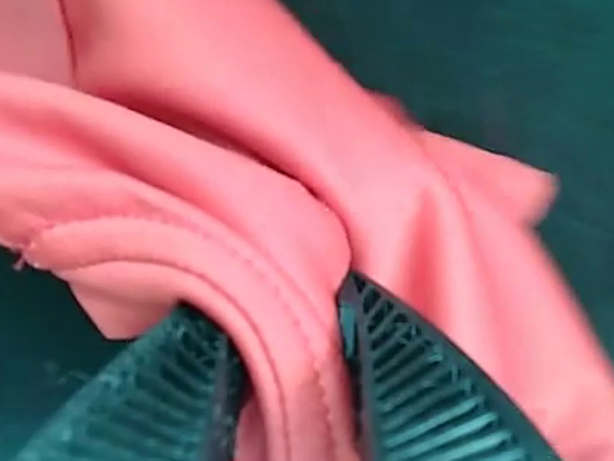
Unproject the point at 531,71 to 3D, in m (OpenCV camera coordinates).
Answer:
(0.064, -0.045, 0.192)

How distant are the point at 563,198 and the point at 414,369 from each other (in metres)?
0.116

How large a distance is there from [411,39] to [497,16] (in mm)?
25

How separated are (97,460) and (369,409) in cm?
3.6

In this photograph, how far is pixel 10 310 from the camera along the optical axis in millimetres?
218

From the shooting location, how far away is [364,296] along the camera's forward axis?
0.407 feet

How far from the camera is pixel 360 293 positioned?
126 millimetres

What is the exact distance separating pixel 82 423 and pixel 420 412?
44 mm

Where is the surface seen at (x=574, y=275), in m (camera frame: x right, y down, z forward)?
(0.080, 0.013, 0.206)

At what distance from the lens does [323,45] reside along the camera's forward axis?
0.194 metres

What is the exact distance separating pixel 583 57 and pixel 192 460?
15.6 centimetres

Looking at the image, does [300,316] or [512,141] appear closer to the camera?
[300,316]

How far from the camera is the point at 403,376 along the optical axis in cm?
10.4

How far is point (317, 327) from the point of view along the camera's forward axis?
122mm

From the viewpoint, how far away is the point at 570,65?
19.1cm

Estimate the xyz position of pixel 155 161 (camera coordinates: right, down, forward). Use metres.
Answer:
(-0.028, -0.013, 0.130)

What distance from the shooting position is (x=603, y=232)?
202 mm

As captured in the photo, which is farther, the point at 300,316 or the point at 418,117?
the point at 418,117

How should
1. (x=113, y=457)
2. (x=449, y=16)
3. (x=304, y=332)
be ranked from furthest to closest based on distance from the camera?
(x=449, y=16), (x=304, y=332), (x=113, y=457)

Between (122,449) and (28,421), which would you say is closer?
(122,449)

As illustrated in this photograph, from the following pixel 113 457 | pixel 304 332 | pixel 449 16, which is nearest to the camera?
pixel 113 457

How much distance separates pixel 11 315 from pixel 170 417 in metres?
0.142

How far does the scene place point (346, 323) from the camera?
12.1cm
